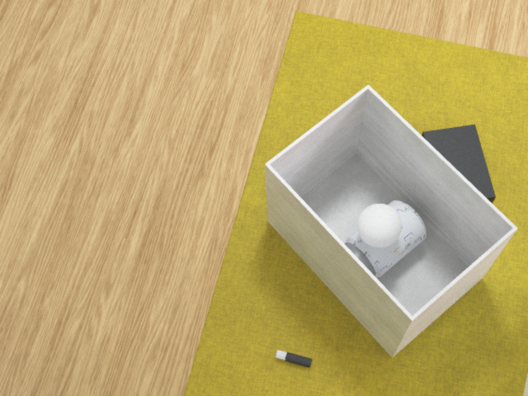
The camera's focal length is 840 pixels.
Input: What's the 3D distance the ball seen at (379, 225) to the plug seen at (294, 358), in m?
Output: 0.25
Input: Please compare point (370, 179) and the ball seen at (379, 225) and say which is nearer to the camera.
Output: ball seen at (379, 225)
Input: Distance of the plug seen at (294, 358) from the lens, in m?
Output: 1.30
Input: Compute the depth of point (389, 285) in camera coordinates. Use m.
Output: 1.35
